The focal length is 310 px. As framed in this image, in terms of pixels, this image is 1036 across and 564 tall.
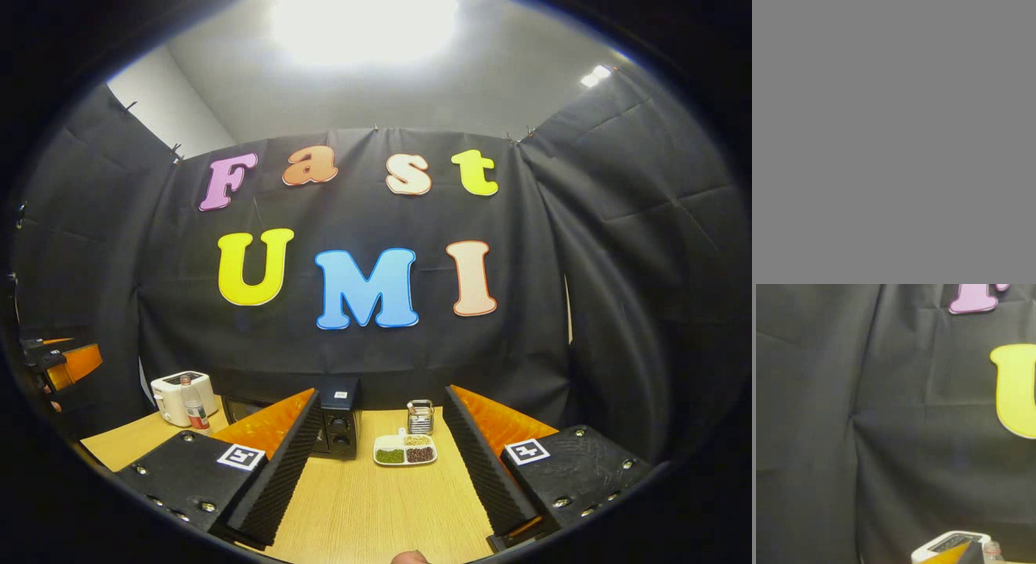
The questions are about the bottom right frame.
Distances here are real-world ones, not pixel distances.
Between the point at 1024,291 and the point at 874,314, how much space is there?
63.4 centimetres

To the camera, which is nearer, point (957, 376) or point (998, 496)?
point (998, 496)

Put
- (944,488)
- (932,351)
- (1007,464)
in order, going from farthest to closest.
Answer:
(932,351)
(944,488)
(1007,464)

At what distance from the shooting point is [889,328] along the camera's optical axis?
117.1 centimetres

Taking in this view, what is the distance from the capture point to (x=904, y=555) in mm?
1036

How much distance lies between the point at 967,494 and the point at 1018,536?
0.712 ft

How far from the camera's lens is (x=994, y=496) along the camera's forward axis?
0.845 metres

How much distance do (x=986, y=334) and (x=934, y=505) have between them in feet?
2.224

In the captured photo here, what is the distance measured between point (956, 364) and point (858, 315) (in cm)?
48.4

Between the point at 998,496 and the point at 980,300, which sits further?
the point at 980,300

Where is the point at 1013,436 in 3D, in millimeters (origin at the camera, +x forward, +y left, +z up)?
(826, -343, -46)

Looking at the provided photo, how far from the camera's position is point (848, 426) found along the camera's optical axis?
1.098 metres

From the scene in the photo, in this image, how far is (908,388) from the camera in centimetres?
106.0

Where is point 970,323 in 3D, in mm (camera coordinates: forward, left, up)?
(1008, -249, 411)

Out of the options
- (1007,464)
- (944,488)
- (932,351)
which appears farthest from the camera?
(932,351)

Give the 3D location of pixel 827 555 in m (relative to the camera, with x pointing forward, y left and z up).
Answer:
(0.908, 0.278, -0.470)

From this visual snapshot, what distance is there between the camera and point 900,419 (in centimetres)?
105.0

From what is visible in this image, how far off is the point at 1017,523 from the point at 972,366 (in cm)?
58.7

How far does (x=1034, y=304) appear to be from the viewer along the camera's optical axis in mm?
887

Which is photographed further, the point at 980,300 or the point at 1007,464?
the point at 980,300

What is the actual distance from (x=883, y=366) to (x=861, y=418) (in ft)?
0.763

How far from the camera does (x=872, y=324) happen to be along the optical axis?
121.4 cm

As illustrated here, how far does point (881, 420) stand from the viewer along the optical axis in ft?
3.579
